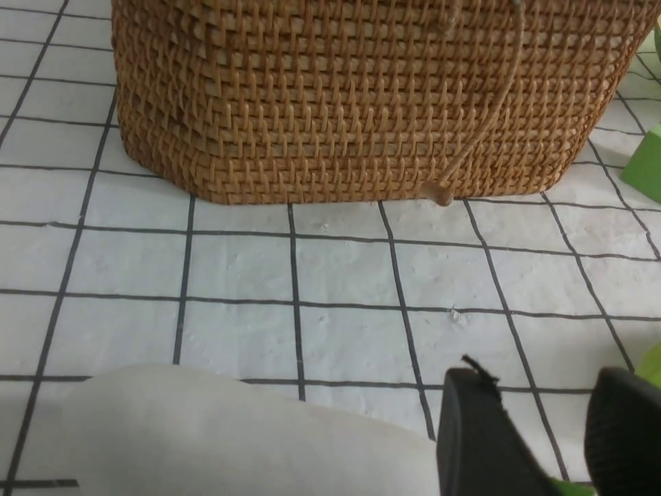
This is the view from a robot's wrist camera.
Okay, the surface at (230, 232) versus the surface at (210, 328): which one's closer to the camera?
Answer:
The surface at (210, 328).
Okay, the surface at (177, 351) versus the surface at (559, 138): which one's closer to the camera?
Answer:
The surface at (177, 351).
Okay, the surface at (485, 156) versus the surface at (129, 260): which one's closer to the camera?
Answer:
The surface at (129, 260).
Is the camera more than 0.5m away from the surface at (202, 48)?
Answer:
No.
